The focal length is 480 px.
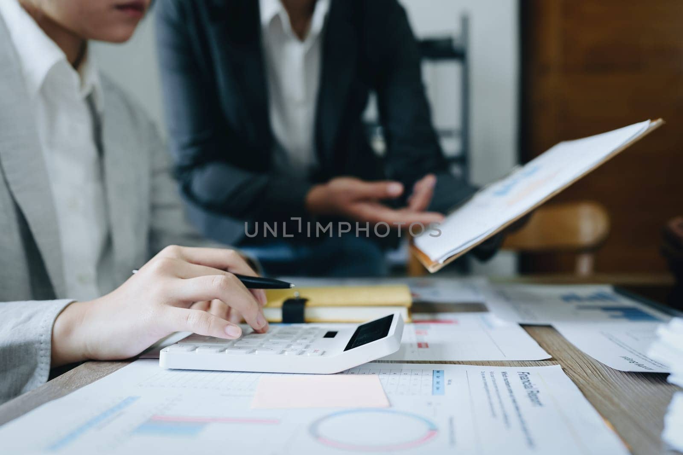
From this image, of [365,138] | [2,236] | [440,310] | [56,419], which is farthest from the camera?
[365,138]

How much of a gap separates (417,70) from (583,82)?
3.37 feet

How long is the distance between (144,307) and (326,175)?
2.11 ft

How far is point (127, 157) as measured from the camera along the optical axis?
2.41ft

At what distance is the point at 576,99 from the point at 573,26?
10.0 inches

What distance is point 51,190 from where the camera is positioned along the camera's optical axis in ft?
1.81

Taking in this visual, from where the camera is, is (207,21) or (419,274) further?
(419,274)

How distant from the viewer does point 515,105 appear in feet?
5.72

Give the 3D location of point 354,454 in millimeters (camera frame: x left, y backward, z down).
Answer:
(-7, -245, 117)

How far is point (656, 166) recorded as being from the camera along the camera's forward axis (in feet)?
5.57

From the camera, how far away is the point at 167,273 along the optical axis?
0.41 metres

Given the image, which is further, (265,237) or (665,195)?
(665,195)

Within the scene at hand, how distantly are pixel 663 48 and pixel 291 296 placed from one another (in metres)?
1.77

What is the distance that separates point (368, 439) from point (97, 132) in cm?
65

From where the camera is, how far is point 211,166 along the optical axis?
2.94 feet

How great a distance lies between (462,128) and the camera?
1701 millimetres

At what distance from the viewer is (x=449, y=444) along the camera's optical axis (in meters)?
0.26

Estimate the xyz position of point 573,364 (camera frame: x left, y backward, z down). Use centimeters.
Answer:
(-19, -39, 11)

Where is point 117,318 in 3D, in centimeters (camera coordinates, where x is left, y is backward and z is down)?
(19, -40, 8)

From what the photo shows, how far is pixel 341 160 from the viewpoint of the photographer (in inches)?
40.1

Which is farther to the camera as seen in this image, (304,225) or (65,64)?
(304,225)

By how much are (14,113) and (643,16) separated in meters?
1.92

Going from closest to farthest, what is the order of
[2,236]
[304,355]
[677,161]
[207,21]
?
1. [304,355]
2. [2,236]
3. [207,21]
4. [677,161]
